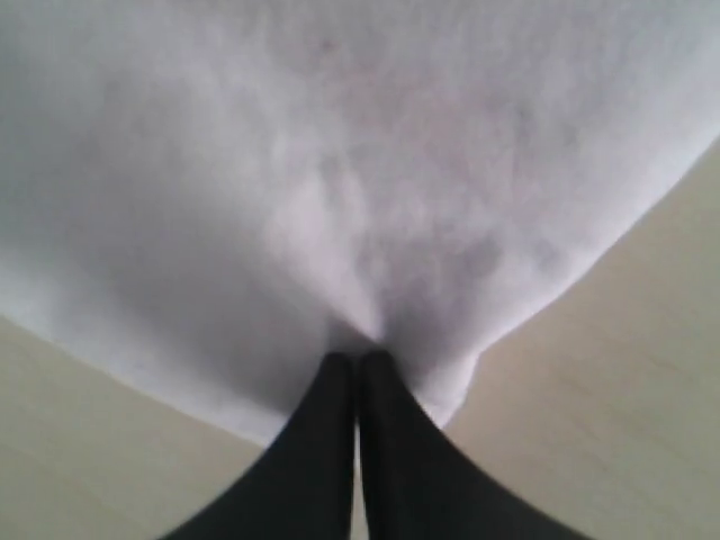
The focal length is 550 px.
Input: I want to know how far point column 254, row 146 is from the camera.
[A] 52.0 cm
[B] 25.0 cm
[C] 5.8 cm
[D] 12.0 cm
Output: D
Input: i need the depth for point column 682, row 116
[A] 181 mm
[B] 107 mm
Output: B
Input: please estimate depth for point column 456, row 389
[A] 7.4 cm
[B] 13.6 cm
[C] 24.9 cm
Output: B
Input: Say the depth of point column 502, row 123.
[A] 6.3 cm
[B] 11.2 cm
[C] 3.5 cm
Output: B
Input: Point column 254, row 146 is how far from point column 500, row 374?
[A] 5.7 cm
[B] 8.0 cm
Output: B
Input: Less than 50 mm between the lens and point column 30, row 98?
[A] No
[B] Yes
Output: A
